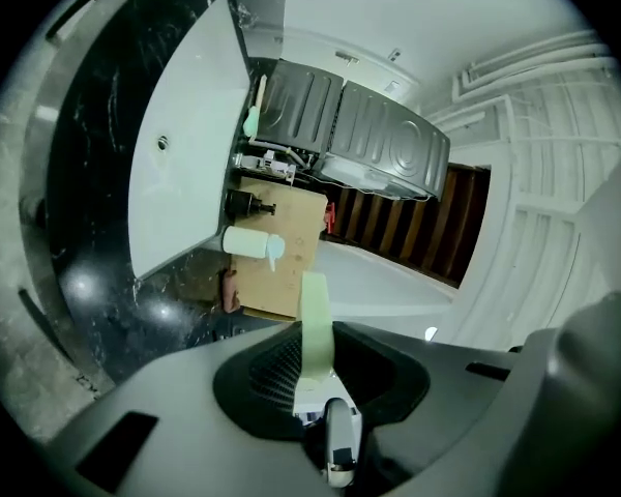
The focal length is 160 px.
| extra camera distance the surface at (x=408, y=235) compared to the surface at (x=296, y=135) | 1004 mm |
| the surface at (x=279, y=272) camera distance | 601 mm |
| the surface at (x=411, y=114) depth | 700 mm |
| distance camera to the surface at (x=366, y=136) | 732 mm |
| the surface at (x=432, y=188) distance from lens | 857 mm |
